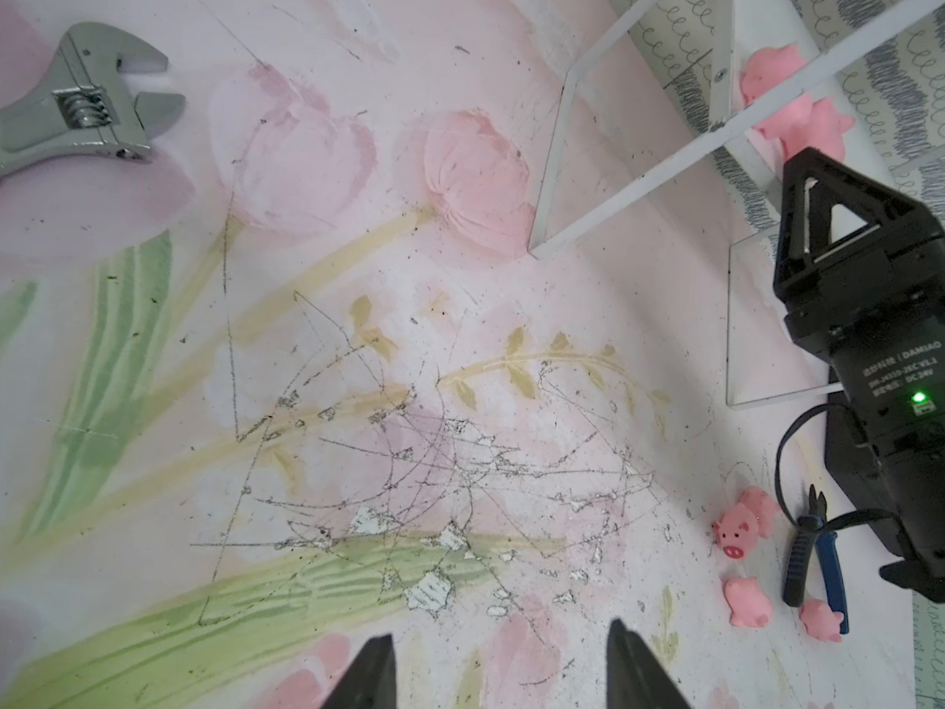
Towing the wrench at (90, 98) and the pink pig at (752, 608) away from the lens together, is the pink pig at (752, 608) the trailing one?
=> no
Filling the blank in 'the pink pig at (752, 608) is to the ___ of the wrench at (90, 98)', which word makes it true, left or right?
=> right
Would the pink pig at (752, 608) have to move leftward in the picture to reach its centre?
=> yes
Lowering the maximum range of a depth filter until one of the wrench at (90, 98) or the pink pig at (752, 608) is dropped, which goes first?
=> the pink pig
